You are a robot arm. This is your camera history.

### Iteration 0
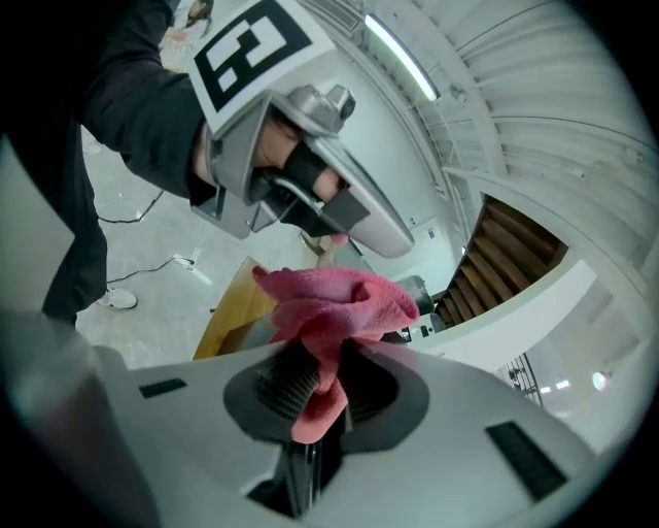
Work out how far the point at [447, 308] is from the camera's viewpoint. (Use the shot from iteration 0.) Roughly 2.47 m from the viewpoint.
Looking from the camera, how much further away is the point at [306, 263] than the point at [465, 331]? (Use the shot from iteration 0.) The point at [306, 263] sits 1.62 m further back.

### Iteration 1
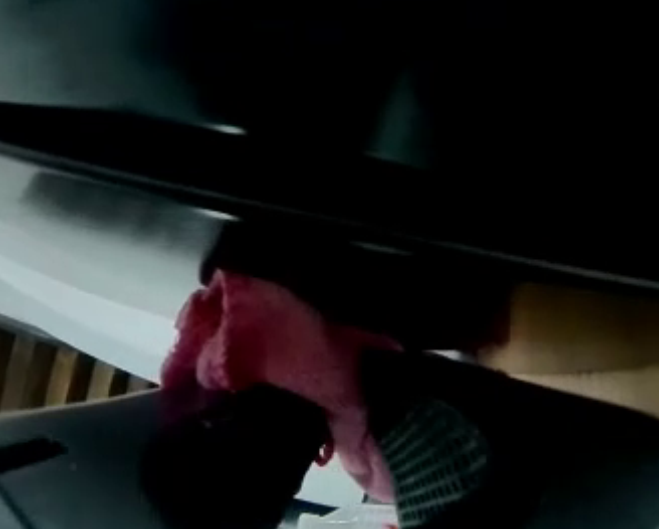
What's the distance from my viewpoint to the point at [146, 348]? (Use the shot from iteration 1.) Estimated at 1.04 m.
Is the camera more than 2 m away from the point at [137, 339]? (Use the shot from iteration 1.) Nope
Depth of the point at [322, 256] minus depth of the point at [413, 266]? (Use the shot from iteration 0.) Around -1.21 m, I think.
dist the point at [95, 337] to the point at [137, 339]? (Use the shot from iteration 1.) Looks like 0.18 m.
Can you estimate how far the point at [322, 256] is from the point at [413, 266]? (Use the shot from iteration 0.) I get 2.73 m.
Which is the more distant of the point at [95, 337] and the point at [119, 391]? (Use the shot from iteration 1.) The point at [119, 391] is farther.
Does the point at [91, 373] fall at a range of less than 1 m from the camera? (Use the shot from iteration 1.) Nope
